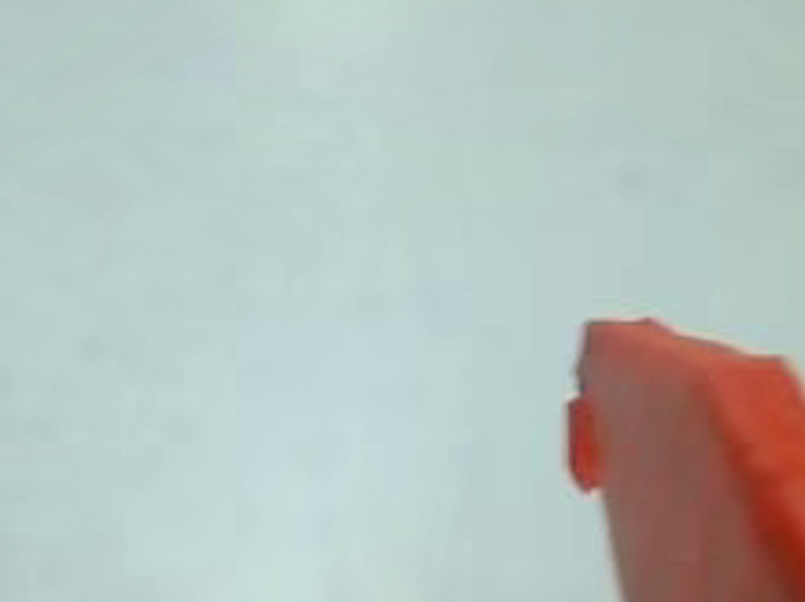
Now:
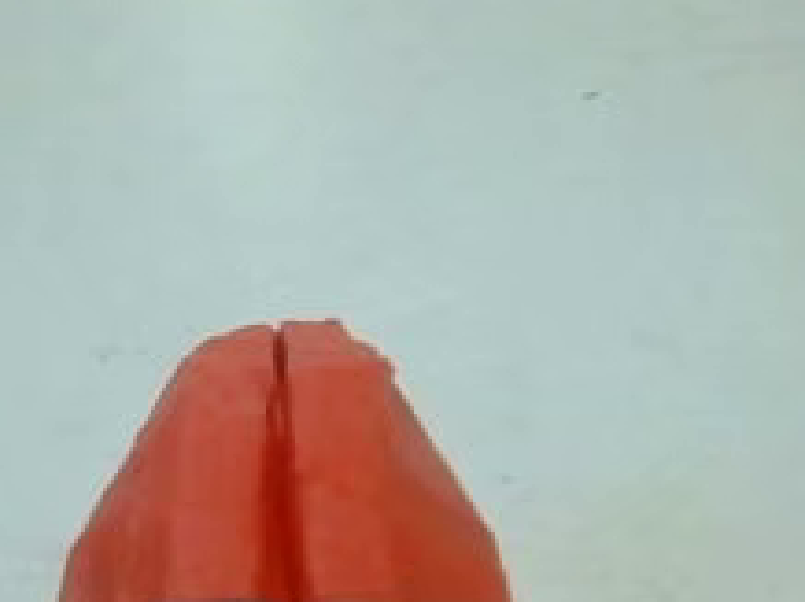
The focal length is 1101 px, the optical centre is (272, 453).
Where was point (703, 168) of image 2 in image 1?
[729, 292]
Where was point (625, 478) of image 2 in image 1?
out of view
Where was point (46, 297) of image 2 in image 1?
[57, 277]
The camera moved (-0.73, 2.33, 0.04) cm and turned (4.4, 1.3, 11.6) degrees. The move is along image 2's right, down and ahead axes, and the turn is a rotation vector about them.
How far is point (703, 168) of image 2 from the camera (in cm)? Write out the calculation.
Same point in image 1: (729, 292)
Lens distortion: small
Corrected for the turn = (729, 292) rotated by (-4.4, -1.3, -11.6) degrees = (663, 294)
Disparity in y = 294 − 168 = 126 px
Pixels from centre = 294 − 453 = -159 px
Depth = (focal length × move down − pixels from centre × move ahead) ÷ disparity = (1101 × 2.33 − (-159) × 0.04) ÷ 126 = (2565.33 − (-6.36)) ÷ 126 = 2571.69 ÷ 126 = 20.4 cm
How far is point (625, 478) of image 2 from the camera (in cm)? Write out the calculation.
Same point in image 1: out of view, so can't triangulate
Depth by eye ≈ 15.4 cm
